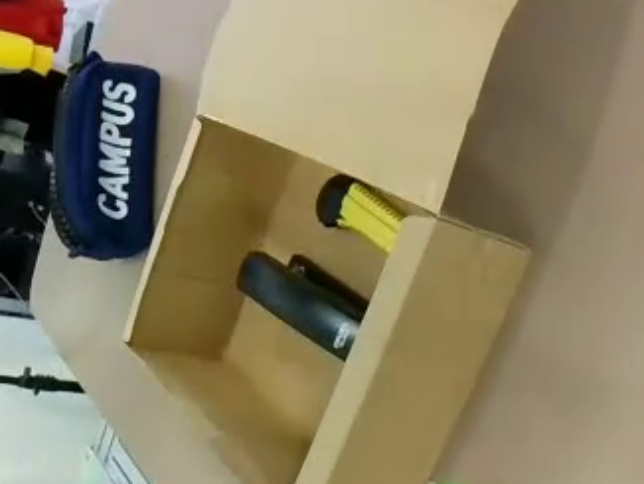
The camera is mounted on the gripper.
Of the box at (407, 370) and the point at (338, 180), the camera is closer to the box at (407, 370).
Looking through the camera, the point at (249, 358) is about 540 millimeters away.
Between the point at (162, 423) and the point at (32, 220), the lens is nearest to the point at (162, 423).
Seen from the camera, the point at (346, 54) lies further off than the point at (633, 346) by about 63 millimeters.
